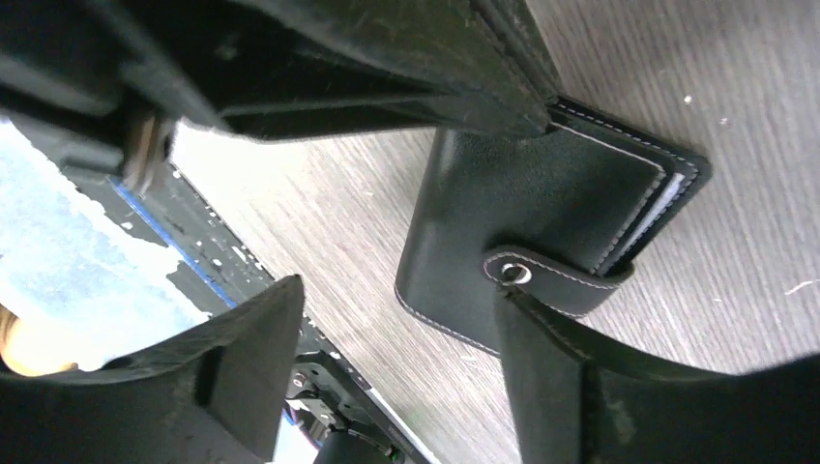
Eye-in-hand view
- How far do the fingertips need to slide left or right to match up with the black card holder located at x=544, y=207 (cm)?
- right: 4.6 cm
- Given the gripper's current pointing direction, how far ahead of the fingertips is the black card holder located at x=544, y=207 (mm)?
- 8 mm
